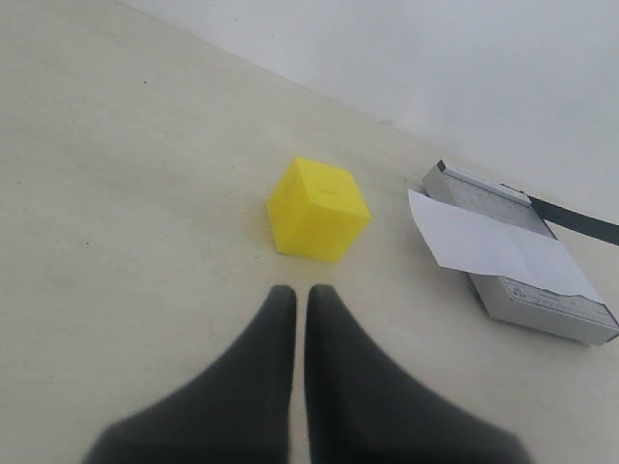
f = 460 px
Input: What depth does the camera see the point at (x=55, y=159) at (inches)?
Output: 13.8 in.
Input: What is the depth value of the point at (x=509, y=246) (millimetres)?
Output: 549 mm.
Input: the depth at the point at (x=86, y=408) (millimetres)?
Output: 242 mm.
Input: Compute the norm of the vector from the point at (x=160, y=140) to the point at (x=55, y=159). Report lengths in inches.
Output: 3.9 in.
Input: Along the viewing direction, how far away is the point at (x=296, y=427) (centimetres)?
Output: 29.3 cm.
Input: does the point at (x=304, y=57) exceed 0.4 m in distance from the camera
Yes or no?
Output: Yes.
